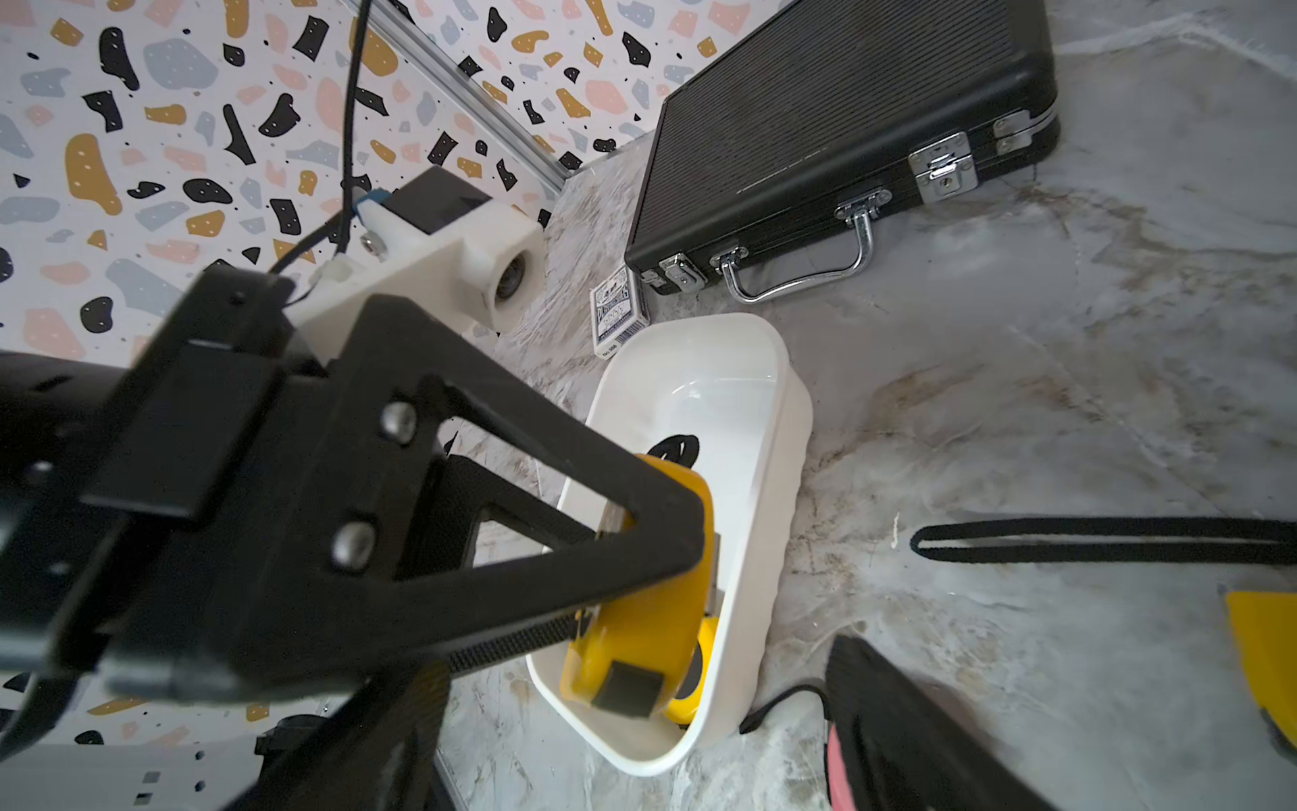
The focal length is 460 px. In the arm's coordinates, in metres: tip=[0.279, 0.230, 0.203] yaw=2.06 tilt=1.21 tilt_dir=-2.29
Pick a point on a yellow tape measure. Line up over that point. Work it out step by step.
Yellow tape measure: pixel (648, 617)
Spot straight below the gripper: (641, 662)
Error right in the image ≈ 0.004 m
Error up in the image ≈ 0.008 m
Image right, in the arm's axes = (cos(yaw), sin(yaw)) = (cos(2.06), sin(2.06)) = (-0.470, 0.883)
Image up, in the arm's axes = (-sin(yaw), cos(yaw)) = (-0.883, -0.470)
Move = error right × image right + error up × image up = 0.004 × (-0.470, 0.883) + 0.008 × (-0.883, -0.470) = (-0.009, 0.000) m
New position = tip + move = (0.279, 0.230) + (-0.009, 0.000) = (0.270, 0.230) m
Distance to move = √((-0.009)² + 0.000²) = 0.009 m
Lined up already (within 0.02 m)? 0.009 < 0.02, so yes
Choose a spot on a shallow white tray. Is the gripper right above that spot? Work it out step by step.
Shallow white tray: pixel (708, 394)
Spot straight below the gripper: (641, 662)
Error right in the image ≈ -0.091 m (as if seen from straight overhead; perspective puts the point's pixel right of the landing spot)
Error up in the image ≈ 0.204 m
Image right, in the arm's axes = (cos(yaw), sin(yaw)) = (cos(2.06), sin(2.06)) = (-0.470, 0.883)
Image up, in the arm's axes = (-sin(yaw), cos(yaw)) = (-0.883, -0.470)
Move = error right × image right + error up × image up = -0.091 × (-0.470, 0.883) + 0.204 × (-0.883, -0.470) = (-0.137, -0.176) m
New position = tip + move = (0.279, 0.230) + (-0.137, -0.176) = (0.142, 0.054) m
Distance to move = √((-0.137)² + (-0.176)²) = 0.223 m
Lined up (within 0.02 m)? 0.223 ≥ 0.02, so no
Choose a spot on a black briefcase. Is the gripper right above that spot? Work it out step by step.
Black briefcase: pixel (842, 133)
Spot straight below the gripper: (641, 662)
Error right in the image ≈ 0.065 m
Error up in the image ≈ 0.282 m
Image right, in the arm's axes = (cos(yaw), sin(yaw)) = (cos(2.06), sin(2.06)) = (-0.470, 0.883)
Image up, in the arm's axes = (-sin(yaw), cos(yaw)) = (-0.883, -0.470)
Move = error right × image right + error up × image up = 0.065 × (-0.470, 0.883) + 0.282 × (-0.883, -0.470) = (-0.280, -0.075) m
New position = tip + move = (0.279, 0.230) + (-0.280, -0.075) = (-0.001, 0.155) m
Distance to move = √((-0.280)² + (-0.075)²) = 0.290 m
Lined up (within 0.02 m)? 0.290 ≥ 0.02, so no
